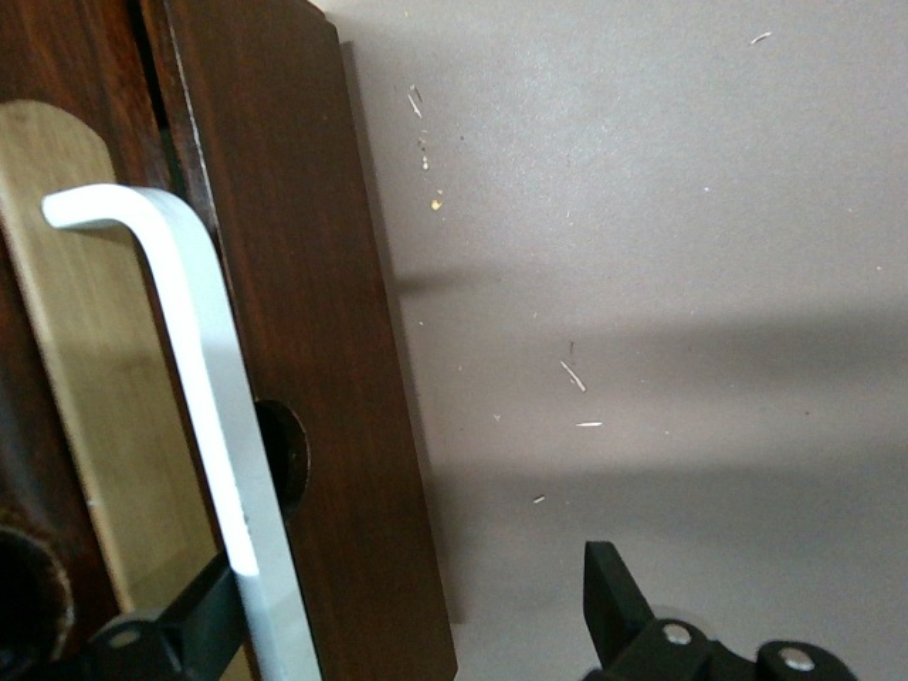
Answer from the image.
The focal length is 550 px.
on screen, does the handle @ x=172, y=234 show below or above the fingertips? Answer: Above.
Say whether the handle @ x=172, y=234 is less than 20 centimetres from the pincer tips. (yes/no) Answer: Yes.
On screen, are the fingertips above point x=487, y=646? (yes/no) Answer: Yes.
